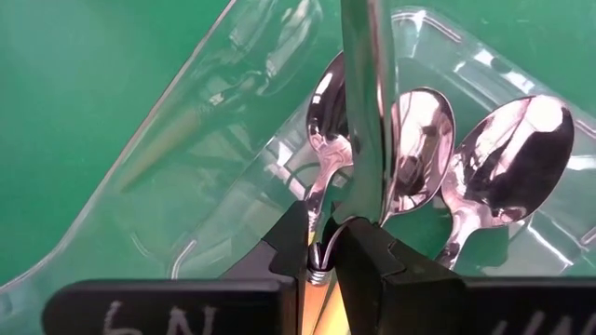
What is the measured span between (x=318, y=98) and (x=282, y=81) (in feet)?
0.114

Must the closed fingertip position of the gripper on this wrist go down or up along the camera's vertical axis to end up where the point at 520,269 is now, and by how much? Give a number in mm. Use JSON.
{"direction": "down", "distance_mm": 30}

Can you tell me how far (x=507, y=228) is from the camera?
0.462ft

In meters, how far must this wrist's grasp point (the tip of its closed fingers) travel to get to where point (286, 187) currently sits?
0.069

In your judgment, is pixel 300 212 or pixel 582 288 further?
pixel 300 212

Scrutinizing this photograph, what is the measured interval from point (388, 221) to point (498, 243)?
0.051 meters

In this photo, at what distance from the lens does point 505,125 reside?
0.124m

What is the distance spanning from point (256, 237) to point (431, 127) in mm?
113

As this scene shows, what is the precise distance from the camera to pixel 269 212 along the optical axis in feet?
0.586

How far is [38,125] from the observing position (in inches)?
9.57

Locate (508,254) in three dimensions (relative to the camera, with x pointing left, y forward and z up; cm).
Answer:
(-10.0, 14.2, -4.2)

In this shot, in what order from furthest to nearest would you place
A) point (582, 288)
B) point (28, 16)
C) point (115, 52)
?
point (28, 16) → point (115, 52) → point (582, 288)

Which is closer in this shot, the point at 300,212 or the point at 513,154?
the point at 300,212

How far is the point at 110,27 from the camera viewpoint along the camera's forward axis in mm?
222

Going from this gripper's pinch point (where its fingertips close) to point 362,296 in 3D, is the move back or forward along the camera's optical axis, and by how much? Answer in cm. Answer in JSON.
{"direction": "back", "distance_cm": 3.4}

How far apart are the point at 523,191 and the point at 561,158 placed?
18 mm

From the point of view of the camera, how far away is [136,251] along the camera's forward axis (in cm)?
21.1

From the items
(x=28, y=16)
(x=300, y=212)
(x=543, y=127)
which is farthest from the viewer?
(x=28, y=16)

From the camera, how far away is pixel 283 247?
7.1cm

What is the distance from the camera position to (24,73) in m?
0.250

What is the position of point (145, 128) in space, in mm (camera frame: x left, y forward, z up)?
(104, 209, 25)

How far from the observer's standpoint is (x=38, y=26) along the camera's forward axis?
0.246 meters

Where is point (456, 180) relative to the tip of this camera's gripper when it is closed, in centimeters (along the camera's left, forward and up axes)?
(-6.1, 2.6, 1.2)

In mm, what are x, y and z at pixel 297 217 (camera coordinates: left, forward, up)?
(0, 91, -15)

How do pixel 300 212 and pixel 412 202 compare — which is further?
pixel 412 202

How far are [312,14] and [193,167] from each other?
11.8 cm

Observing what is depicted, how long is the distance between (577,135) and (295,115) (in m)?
0.133
